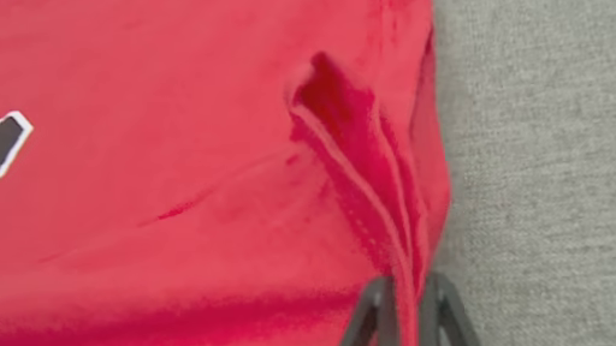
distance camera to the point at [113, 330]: 138 millimetres
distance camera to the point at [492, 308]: 118 millimetres
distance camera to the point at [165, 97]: 201 millimetres
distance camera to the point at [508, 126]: 148 millimetres
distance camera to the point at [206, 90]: 196 millimetres
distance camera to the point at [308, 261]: 131 millimetres
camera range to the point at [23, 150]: 208 millimetres
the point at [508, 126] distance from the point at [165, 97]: 110 millimetres
